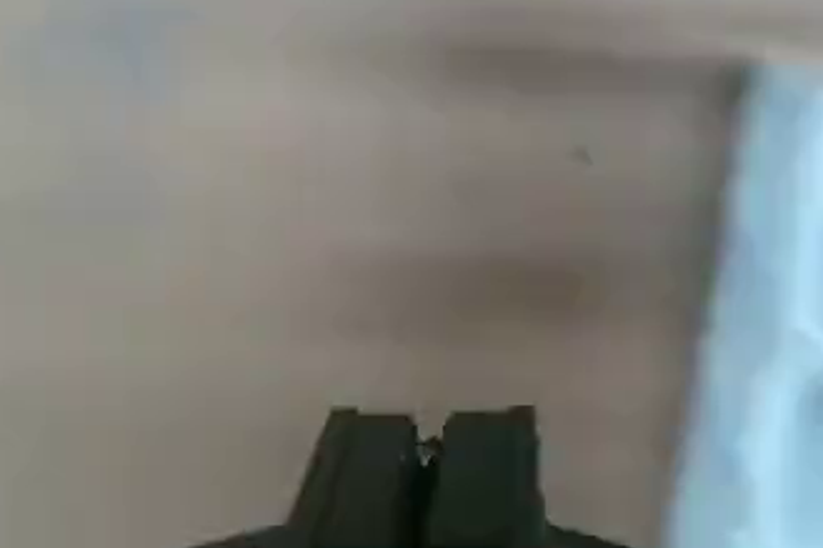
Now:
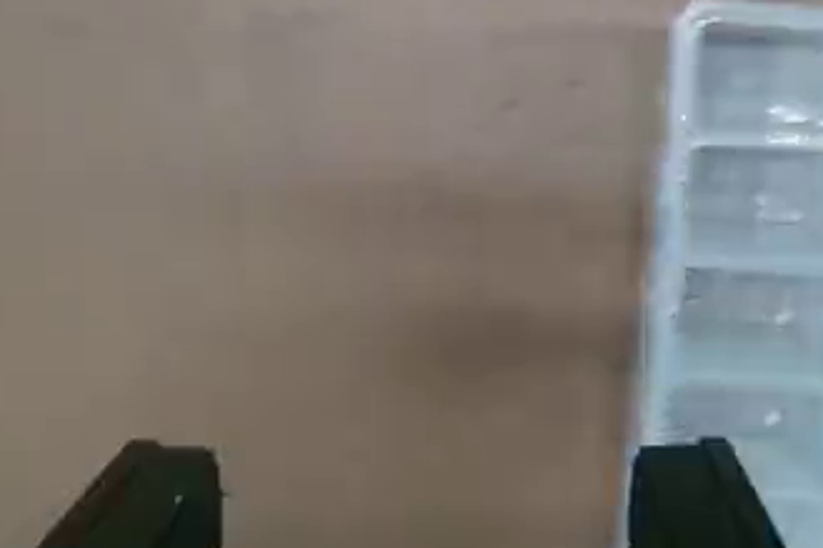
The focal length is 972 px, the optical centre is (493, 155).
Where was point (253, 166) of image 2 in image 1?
[31, 258]
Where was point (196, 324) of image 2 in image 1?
out of view
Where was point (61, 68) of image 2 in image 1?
out of view
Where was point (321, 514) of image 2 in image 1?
out of view
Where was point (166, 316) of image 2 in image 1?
out of view
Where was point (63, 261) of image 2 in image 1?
out of view
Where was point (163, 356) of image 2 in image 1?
out of view
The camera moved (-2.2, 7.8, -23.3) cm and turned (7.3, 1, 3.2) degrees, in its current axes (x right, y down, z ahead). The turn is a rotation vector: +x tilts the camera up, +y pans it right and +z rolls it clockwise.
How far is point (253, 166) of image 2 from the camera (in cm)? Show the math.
In image 1: (31, 258)
Lens distortion: small
Corrected for the turn = (31, 258) rotated by (-7.3, -1, -3.2) degrees = (9, 414)
Parallax in y = 414 - 166 = 248 px
Pixels from centre = 414 - 155 = 259 px
Depth = (focal length × move down - pixels from centre × move ahead) / parallax = (972 × 7.8 - 259 × (-23.3)) / 248 = (7581.6 - (-6034.7)) / 248 = 13616.3 / 248 = 54.9 cm
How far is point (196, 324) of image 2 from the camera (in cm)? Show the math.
In image 1: out of view, so can't triangulate
Depth by eye ≈ 55.4 cm
